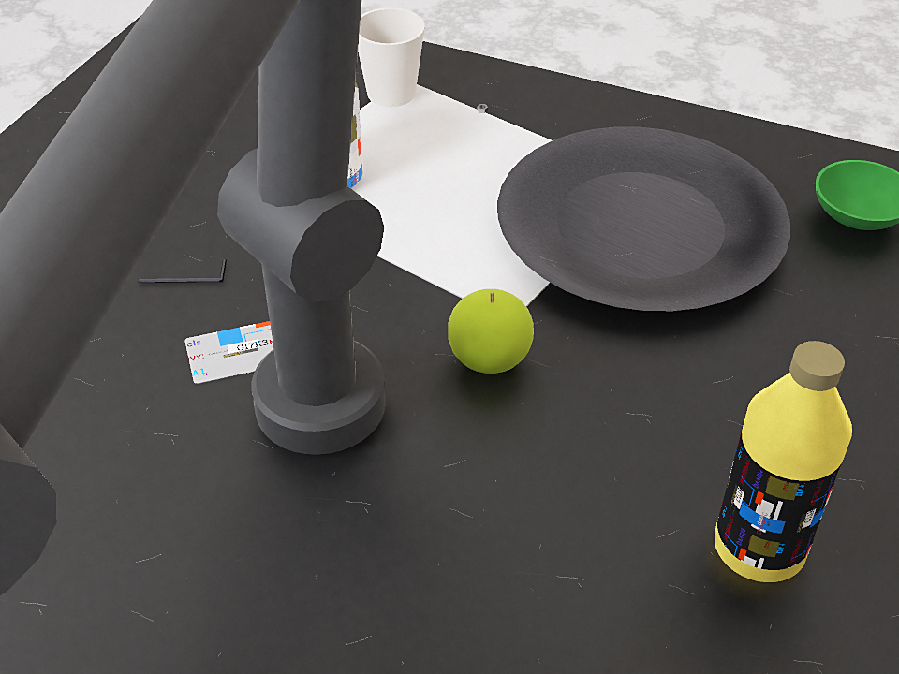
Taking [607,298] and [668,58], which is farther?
[668,58]

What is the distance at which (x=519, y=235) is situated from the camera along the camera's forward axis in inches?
42.31

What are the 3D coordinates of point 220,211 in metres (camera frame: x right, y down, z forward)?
(-0.156, -0.086, 0.815)

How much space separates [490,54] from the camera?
288.7cm

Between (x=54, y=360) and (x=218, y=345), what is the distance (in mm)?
512

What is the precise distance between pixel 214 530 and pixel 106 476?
0.10m

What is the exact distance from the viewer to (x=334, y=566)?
84.4cm

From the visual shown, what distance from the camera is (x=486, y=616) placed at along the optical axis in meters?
0.81

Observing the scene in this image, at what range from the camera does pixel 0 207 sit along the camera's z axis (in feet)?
3.70

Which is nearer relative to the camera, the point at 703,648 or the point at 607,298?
the point at 703,648

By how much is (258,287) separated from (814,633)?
53.7cm

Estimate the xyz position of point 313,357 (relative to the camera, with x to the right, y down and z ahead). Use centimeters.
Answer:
(-9.9, 1.5, 86.7)

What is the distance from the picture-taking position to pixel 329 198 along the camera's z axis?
0.77 m

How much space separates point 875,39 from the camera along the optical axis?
294.0 centimetres

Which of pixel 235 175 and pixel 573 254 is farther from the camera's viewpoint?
pixel 573 254

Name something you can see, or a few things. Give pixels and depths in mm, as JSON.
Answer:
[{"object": "bowl", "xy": [860, 194], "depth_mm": 1139}, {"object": "bottle", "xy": [785, 468], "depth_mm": 751}]

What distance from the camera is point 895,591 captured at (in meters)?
0.83

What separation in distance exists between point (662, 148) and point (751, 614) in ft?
1.69
